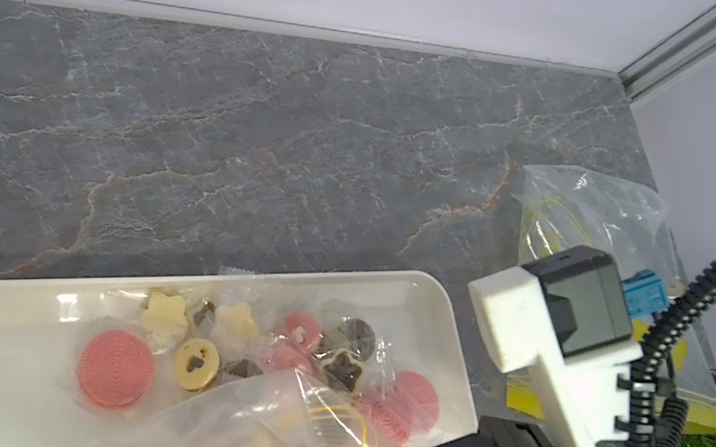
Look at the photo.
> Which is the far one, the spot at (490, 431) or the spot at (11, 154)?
The spot at (11, 154).
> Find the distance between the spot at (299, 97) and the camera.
46.9 cm.
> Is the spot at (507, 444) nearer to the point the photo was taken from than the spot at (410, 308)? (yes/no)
Yes.
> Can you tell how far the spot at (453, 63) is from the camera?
58.6 cm.
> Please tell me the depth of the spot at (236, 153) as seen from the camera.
41.5 cm.
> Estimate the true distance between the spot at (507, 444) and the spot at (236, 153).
27.8 cm.
